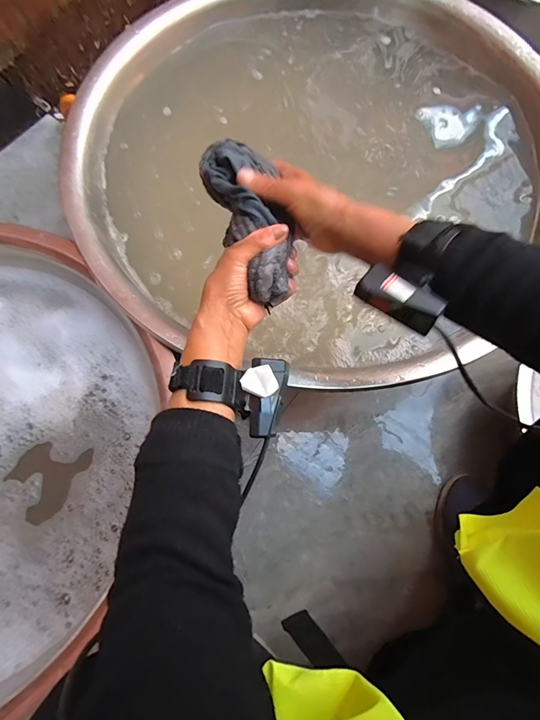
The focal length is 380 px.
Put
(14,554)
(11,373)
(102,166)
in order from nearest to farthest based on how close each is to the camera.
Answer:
(14,554) < (11,373) < (102,166)

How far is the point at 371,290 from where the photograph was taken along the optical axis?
1.024 ft

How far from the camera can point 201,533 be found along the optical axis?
10.35 inches

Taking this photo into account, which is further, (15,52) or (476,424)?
(15,52)

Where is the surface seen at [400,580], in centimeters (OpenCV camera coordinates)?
(19.5, 32.9, 56.6)

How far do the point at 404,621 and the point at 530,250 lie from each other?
53.6 centimetres

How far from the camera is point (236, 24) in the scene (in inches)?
27.18

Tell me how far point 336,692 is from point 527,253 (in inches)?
12.85

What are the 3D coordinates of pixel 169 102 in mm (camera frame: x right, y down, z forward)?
(-169, -435, 640)

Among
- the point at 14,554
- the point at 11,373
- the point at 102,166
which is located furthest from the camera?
the point at 102,166

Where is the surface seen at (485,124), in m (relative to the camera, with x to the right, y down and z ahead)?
(0.354, -0.386, 0.623)

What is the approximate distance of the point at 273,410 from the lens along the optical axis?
327 mm

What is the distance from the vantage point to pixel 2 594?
43.8cm

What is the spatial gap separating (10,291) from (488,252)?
1.995ft

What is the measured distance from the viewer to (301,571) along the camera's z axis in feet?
1.83

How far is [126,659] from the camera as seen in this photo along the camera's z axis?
0.22 metres

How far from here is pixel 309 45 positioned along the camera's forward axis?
67.9cm

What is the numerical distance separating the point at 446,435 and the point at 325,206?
477 mm

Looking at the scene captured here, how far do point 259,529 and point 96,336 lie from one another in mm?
368

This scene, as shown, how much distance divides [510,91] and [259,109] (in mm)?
423

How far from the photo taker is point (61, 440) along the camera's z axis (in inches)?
19.34

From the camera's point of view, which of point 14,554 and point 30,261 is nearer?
point 14,554

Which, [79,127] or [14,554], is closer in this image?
[14,554]
